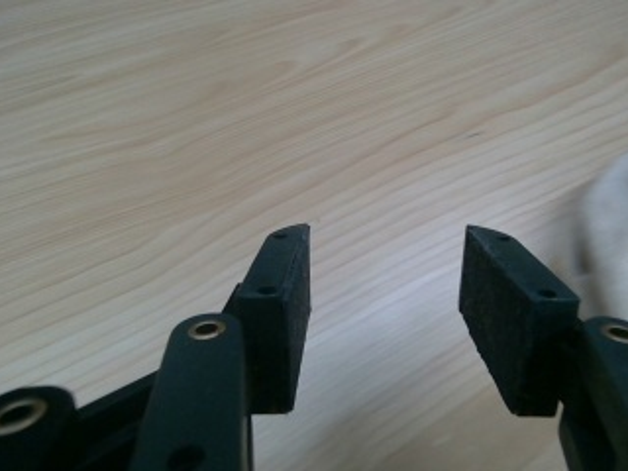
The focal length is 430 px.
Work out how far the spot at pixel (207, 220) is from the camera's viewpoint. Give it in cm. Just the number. 18.7
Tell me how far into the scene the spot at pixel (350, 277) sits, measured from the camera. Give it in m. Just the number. 0.163
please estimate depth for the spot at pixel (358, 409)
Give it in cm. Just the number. 13.2
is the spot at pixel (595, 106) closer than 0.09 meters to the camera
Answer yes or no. no
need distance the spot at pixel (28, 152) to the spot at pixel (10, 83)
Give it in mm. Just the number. 77
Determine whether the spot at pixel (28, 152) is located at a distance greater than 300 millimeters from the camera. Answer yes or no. no
